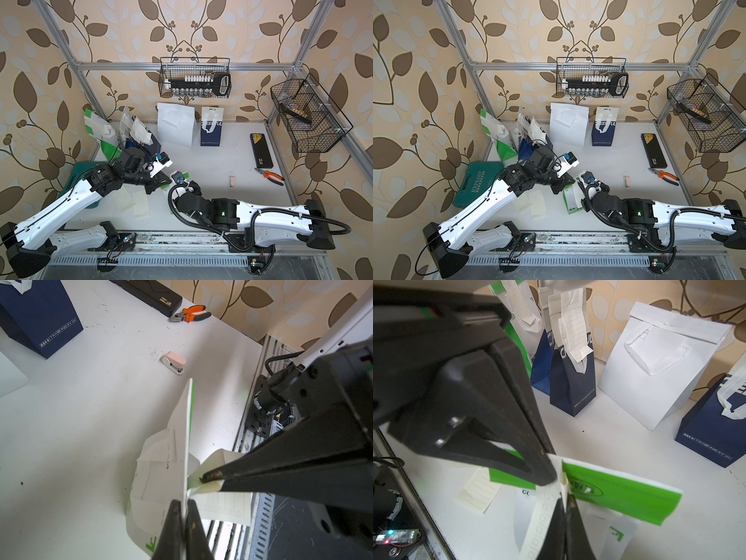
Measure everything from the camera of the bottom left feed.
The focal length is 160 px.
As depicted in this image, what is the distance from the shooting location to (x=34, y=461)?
280 mm

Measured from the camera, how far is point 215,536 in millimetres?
313

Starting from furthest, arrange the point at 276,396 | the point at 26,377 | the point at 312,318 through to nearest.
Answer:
the point at 312,318
the point at 276,396
the point at 26,377

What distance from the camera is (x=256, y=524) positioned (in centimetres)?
33.7

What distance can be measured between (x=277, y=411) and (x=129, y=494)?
0.427 meters

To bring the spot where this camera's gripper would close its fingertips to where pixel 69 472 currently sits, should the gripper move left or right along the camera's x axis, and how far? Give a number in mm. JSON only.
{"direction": "left", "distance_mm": 216}

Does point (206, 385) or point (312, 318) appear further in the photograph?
point (312, 318)

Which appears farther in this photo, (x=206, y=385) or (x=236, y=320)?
(x=236, y=320)

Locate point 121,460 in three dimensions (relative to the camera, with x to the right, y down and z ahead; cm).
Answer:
(-13.4, 7.7, 31.8)

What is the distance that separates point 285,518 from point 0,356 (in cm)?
64.6

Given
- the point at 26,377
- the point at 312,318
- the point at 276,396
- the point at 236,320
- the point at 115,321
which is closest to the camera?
the point at 26,377

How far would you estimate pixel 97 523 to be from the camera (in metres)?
0.272

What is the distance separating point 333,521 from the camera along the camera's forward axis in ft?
0.340

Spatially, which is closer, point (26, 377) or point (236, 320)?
point (26, 377)

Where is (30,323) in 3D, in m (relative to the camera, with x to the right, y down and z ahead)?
(-0.304, -0.177, 0.297)

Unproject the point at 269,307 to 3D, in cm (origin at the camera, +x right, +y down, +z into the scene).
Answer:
(29.0, -36.9, 54.9)

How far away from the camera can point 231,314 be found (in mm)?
615

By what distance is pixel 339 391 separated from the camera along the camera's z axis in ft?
0.269

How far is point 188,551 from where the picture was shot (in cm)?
6.5

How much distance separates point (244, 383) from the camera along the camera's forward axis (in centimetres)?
48.5

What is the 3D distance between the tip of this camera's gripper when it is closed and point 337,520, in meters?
0.101

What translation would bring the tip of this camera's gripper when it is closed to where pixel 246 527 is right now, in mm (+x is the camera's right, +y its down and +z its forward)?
(126, 160, 233)

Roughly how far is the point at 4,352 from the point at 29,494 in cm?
30.0

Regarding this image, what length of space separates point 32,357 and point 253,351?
2.061 ft

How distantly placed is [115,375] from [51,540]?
1.048 feet

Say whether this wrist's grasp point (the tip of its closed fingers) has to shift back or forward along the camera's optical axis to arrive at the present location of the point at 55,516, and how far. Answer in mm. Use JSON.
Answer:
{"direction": "forward", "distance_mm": 164}

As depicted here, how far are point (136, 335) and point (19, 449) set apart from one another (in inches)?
14.30
